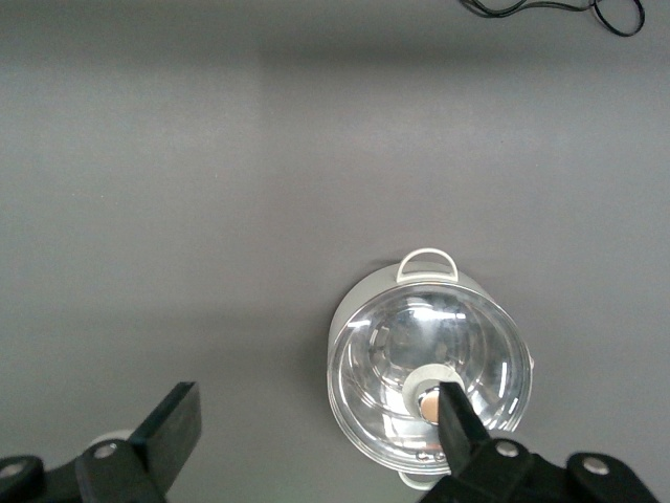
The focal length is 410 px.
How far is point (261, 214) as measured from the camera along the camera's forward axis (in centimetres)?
58.4

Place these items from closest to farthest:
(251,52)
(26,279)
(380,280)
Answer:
(380,280) → (251,52) → (26,279)

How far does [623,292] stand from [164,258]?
2.217ft

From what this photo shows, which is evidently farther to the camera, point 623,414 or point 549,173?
point 623,414

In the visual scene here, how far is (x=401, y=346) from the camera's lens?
23.00 inches

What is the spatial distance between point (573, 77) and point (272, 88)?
1.349 ft

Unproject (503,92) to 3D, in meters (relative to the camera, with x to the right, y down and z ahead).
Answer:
(0.226, -0.220, 0.552)

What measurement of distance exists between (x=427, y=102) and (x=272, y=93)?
0.21 metres

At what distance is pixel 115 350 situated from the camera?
0.62m

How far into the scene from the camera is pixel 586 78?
21.53 inches

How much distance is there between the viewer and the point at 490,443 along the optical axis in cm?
10.7

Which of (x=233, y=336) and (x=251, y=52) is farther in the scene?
(x=233, y=336)

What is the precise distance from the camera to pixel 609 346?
600mm

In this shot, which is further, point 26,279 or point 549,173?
point 26,279

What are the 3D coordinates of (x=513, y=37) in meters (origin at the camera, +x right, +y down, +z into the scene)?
(0.236, -0.291, 0.542)

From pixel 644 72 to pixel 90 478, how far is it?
0.72m

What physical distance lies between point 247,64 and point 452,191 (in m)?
0.34

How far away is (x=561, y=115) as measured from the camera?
1.818 feet

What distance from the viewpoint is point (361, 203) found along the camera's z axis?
0.58 metres

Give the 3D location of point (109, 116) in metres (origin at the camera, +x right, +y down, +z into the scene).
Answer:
(-0.325, -0.193, 0.569)

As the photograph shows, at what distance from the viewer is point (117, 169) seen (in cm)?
57.9

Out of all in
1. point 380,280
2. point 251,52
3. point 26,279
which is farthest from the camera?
point 26,279

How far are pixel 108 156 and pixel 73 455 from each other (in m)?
0.48
